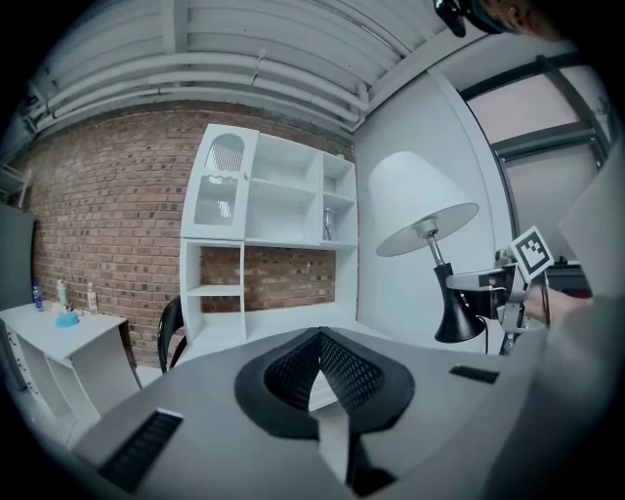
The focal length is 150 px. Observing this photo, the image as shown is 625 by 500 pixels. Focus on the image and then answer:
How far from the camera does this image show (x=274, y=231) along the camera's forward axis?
960 millimetres

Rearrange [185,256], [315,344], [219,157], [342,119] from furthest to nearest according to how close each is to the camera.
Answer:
[342,119]
[219,157]
[185,256]
[315,344]

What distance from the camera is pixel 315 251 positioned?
1167 millimetres

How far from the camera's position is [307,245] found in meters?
0.83

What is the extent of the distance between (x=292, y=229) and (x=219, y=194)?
0.52 meters

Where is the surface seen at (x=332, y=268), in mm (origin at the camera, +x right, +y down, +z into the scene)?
(155, 140, 1228)

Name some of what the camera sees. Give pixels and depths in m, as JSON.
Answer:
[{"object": "desk", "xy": [278, 327], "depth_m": 0.823}, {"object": "lamp", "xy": [420, 210], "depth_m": 0.187}]

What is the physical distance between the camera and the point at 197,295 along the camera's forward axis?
1.812 ft

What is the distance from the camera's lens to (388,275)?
1.09 m

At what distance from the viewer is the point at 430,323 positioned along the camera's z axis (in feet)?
2.50

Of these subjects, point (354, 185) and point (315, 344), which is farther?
point (354, 185)

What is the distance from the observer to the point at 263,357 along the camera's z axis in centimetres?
6.1

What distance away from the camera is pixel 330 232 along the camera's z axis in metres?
1.12

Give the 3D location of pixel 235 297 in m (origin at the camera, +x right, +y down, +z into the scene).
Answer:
(-0.518, 0.305, 0.889)

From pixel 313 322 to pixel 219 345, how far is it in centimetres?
57.3

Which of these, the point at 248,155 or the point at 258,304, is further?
the point at 258,304

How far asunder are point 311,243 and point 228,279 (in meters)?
0.59

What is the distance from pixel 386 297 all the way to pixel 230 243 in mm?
1143
